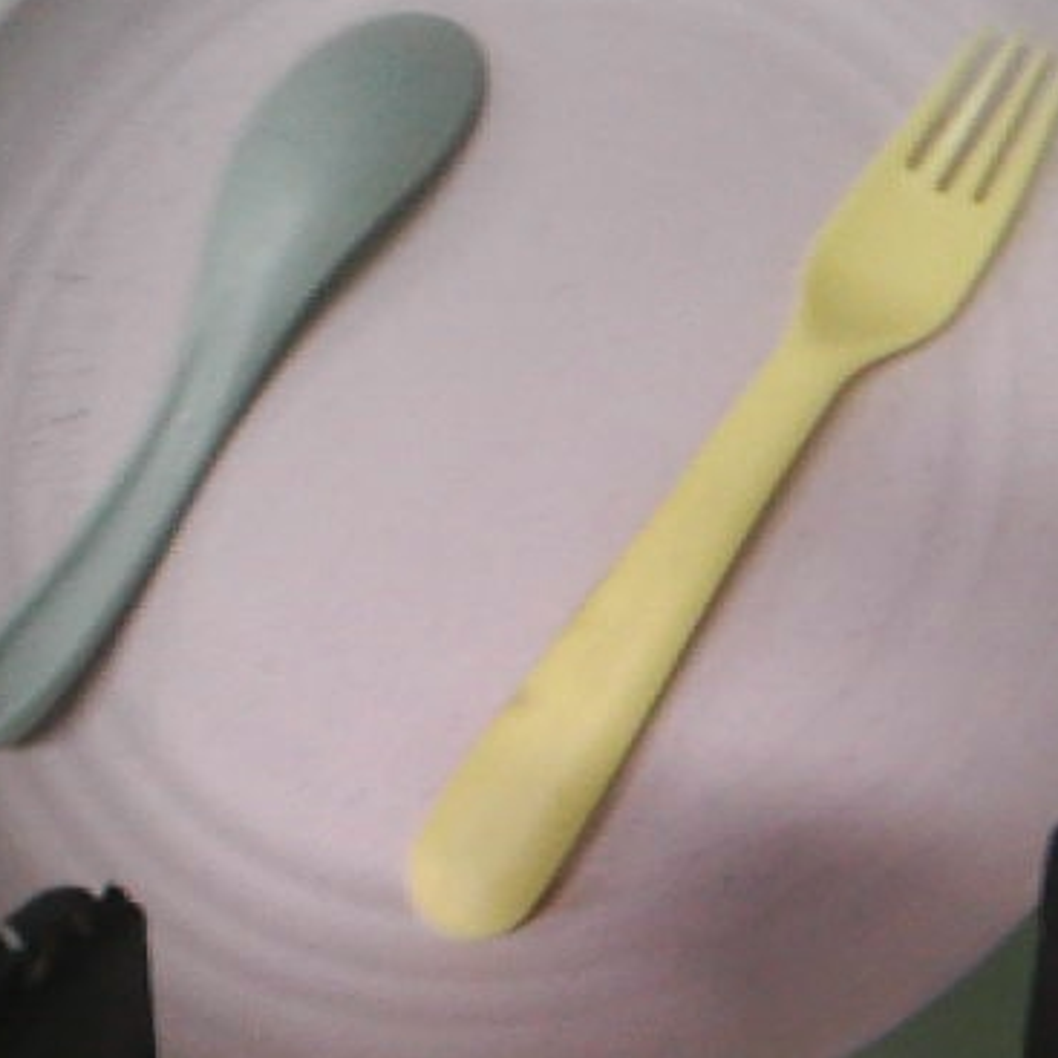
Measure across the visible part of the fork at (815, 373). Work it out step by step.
Physical span ~ 16.5 cm
Opposite edges: (429, 920), (1045, 50)
Span in the image = sqrt((1045 - 429)**2 + (920 - 50)**2) = 1066 px
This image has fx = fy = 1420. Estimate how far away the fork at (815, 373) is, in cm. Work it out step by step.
Depth = focal length * physical span / span in the image = 1420 * 16.5 / 1066 = 22.0 cm
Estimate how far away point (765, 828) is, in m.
0.217
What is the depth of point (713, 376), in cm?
23.5
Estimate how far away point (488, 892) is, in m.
0.216
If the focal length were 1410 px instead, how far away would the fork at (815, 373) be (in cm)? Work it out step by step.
Depth = focal length * physical span / span in the image = 1410 * 16.5 / 1066 = 21.8 cm
